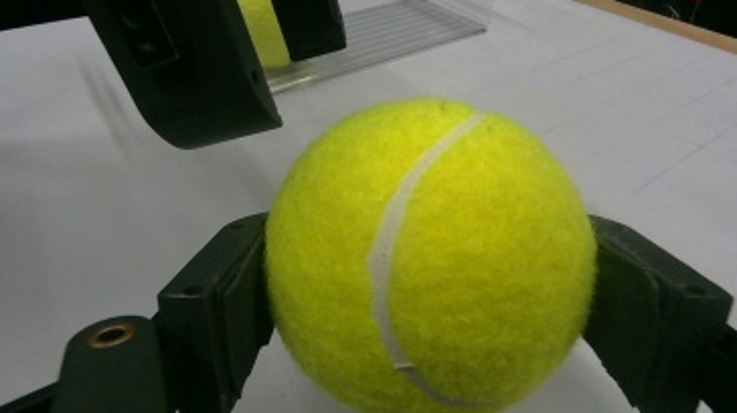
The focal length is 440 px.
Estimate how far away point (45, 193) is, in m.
0.204
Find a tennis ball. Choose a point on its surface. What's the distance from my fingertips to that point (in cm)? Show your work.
Where the fingertips would meet: at (420, 256), depth ≈ 11.2 cm
Tennis ball: at (430, 256), depth ≈ 5.3 cm
Forward = object depth - fingertip depth = 5.3 - 11.2 = -5.9 cm
Right of the fingertips ≈ -0.4 cm
Down from the fingertips ≈ -0.4 cm
Total distance = sqrt(forward^2 + right^2 + down^2) = sqrt((-5.9)^2 + (-0.4)^2 + (-0.4)^2) = 5.9 cm
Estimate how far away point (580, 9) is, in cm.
40.2
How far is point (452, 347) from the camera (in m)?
0.054
